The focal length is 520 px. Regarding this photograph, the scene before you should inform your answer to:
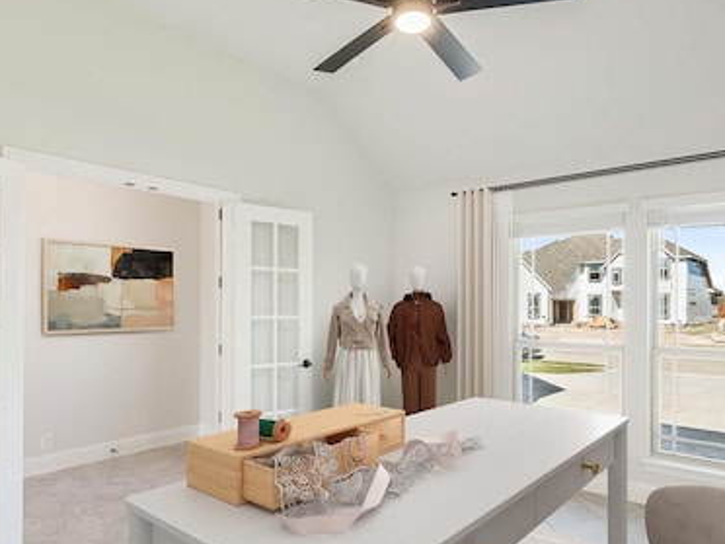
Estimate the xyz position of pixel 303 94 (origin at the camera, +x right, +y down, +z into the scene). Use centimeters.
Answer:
(-43, -131, 398)

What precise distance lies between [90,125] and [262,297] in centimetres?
147

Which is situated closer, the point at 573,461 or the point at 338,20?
the point at 573,461

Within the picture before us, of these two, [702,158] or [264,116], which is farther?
[264,116]

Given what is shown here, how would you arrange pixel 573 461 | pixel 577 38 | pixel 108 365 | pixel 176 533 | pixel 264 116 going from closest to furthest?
pixel 176 533 < pixel 573 461 < pixel 577 38 < pixel 264 116 < pixel 108 365

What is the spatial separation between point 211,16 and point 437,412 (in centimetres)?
257

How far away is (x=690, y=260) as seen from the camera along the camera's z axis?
3.22m

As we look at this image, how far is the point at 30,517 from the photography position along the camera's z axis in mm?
3153

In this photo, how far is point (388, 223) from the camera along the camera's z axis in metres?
4.65

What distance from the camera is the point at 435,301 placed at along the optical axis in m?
4.26

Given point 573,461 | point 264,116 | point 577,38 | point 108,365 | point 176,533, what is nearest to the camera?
point 176,533

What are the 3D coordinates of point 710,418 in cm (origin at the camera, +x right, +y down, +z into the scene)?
(218, 92, 314)

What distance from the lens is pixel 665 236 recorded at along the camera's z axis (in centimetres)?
329

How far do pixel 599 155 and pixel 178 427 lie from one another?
4149 millimetres

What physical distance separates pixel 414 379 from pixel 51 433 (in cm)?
279

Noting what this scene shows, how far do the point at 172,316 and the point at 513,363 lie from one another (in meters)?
3.01

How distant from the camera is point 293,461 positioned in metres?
1.16

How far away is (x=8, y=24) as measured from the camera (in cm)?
262

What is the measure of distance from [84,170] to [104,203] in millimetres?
1719

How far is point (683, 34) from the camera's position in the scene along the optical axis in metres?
2.73

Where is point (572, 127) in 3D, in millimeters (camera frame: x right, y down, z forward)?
(1381, -936, 3414)

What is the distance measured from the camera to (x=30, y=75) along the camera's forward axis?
8.82ft

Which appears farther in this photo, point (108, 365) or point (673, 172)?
point (108, 365)
